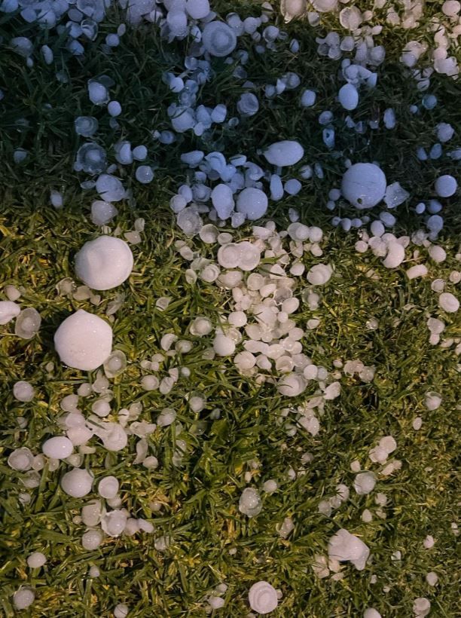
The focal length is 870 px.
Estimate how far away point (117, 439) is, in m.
0.588
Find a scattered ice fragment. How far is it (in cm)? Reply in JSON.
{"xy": [83, 341], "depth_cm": 56.7}
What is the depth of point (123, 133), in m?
0.602
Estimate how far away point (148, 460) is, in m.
0.599
